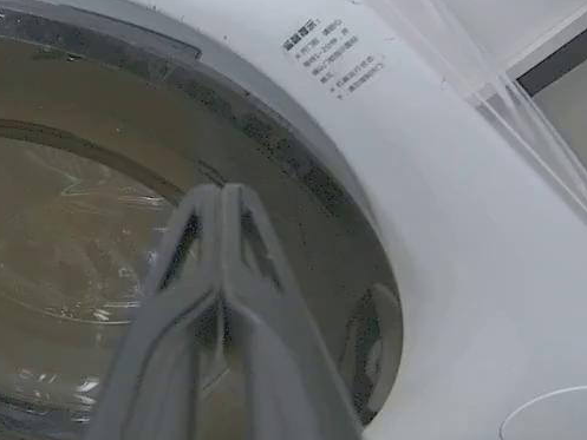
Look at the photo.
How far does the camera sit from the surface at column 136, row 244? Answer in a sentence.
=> Along the camera's viewing axis, the surface at column 136, row 244 is 44 cm out.
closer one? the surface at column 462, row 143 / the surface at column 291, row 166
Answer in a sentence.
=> Looking at the surface at column 462, row 143 and the surface at column 291, row 166, the camera sits closer to the surface at column 291, row 166.
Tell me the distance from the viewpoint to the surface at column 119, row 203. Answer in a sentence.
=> Measured from the camera, the surface at column 119, row 203 is 41 cm away.
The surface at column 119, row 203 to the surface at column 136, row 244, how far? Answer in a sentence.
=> Between the surface at column 119, row 203 and the surface at column 136, row 244, the distance is 4 cm.
